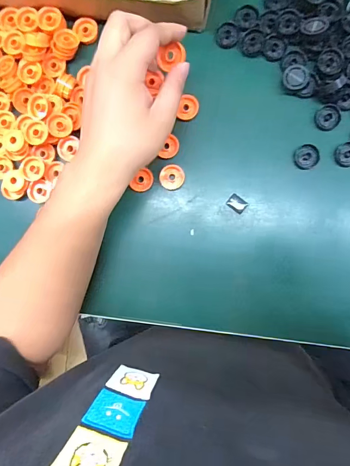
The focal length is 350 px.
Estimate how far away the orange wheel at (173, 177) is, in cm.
37.6
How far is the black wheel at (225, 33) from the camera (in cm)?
37.1
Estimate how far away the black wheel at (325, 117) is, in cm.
36.4
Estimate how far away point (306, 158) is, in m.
0.37
